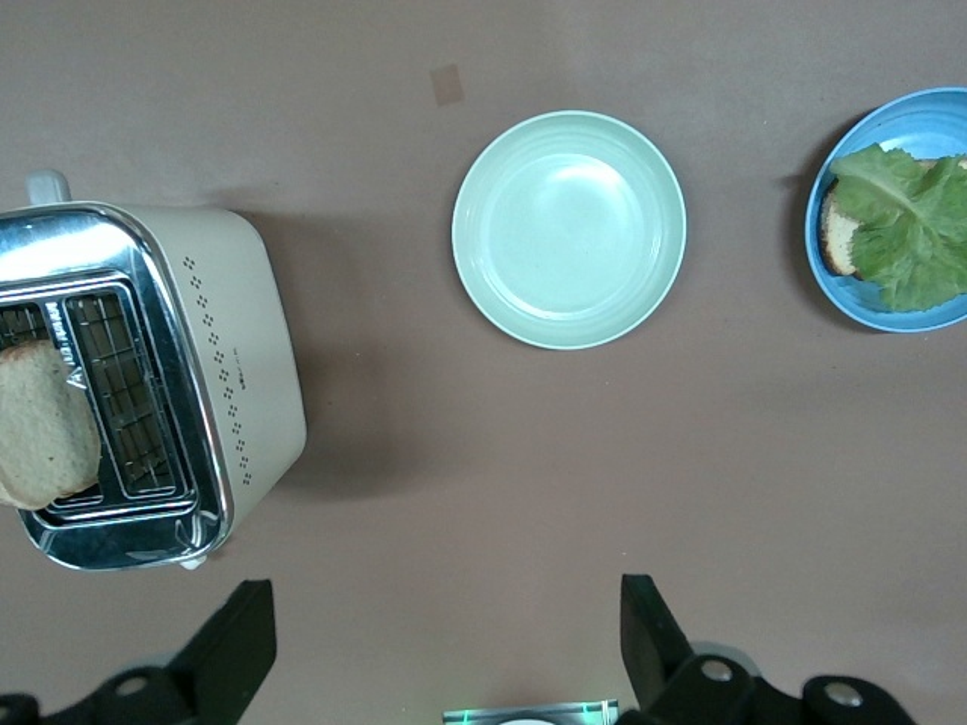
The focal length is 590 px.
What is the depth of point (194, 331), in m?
0.381
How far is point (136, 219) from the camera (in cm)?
36.4
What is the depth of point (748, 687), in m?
0.100
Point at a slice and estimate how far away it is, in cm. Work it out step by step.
Position in the image: (49, 426)
Edges: (50, 343), (50, 502)
Apparent span = 502 - 343 = 159 px
Real span ≈ 10.3 cm
Distance = focal length · real span / apparent span = 590 · 10.3 / 159 = 38.2 cm
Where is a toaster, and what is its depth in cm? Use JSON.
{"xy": [156, 302], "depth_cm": 36.3}
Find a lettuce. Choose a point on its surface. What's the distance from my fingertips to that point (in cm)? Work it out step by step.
Where the fingertips would meet: pixel (451, 590), depth ≈ 16.4 cm
Lettuce: pixel (908, 204), depth ≈ 46.7 cm
Forward = object depth - fingertip depth = 46.7 - 16.4 = 30.3 cm
Right of the fingertips ≈ 34.9 cm
Down from the fingertips ≈ -19.4 cm
Distance = √(forward² + right² + down²) = √(30.3² + 34.9² + (-19.4)²) = 50.1 cm
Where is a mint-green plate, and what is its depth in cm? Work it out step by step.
Position in the image: (568, 215)
Edges: (568, 111), (568, 348)
Apparent span = 348 - 111 = 237 px
Real span ≈ 19.9 cm
Distance = focal length · real span / apparent span = 590 · 19.9 / 237 = 49.5 cm
